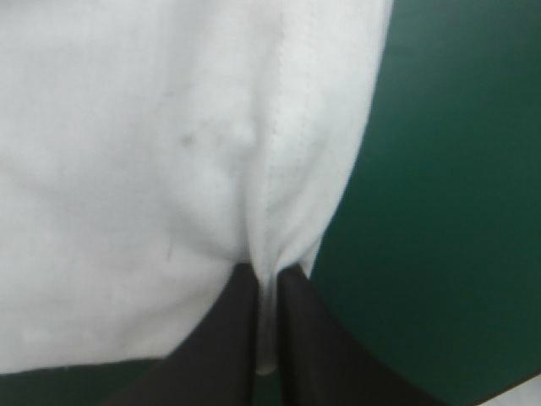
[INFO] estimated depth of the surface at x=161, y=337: 112 mm
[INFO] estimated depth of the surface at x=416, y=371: 123 mm
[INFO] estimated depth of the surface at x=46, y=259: 101 mm
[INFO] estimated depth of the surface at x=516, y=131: 97 mm
